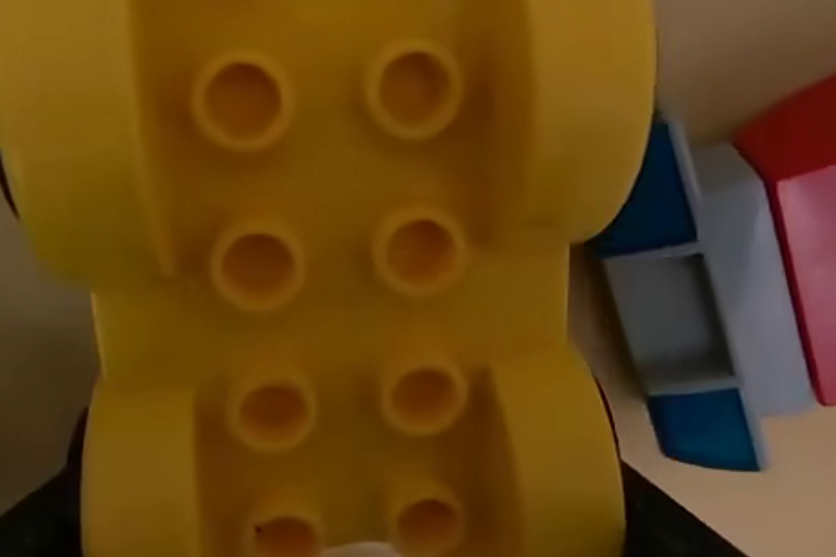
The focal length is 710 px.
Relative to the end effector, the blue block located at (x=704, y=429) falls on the right.
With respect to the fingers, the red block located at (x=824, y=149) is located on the right.
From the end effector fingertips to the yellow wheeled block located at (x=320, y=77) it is 5.7 cm.
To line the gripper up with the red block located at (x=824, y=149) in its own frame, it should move 5.5 cm right and 4.7 cm up.
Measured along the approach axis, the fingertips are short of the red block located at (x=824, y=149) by 0.6 cm.
